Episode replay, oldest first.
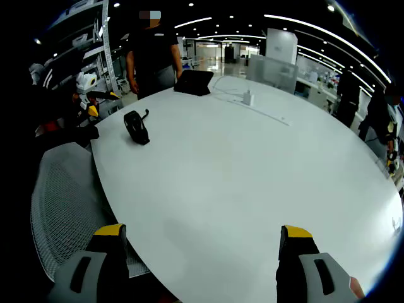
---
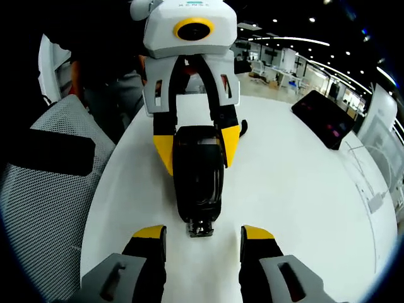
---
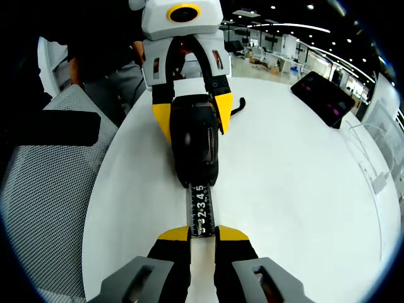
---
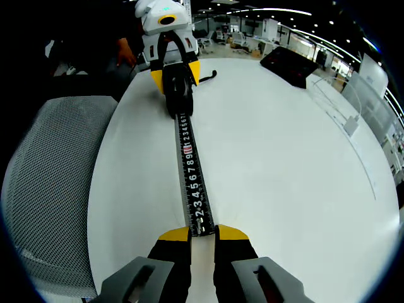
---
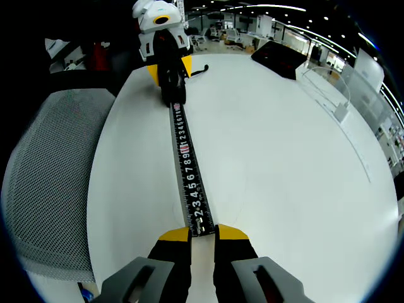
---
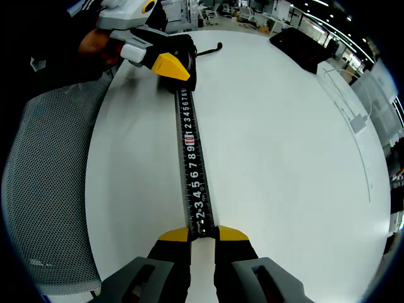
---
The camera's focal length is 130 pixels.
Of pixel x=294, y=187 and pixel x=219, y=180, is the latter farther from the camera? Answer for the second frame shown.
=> nope
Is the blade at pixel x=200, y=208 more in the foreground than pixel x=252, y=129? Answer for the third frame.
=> yep
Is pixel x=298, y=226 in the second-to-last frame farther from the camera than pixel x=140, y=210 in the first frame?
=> nope
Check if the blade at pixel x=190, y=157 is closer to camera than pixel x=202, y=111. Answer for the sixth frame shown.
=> yep
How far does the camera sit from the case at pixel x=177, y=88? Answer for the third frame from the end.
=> 19.4 cm
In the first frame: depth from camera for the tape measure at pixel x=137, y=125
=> 33.9 cm
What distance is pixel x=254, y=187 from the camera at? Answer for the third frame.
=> 14.8 cm
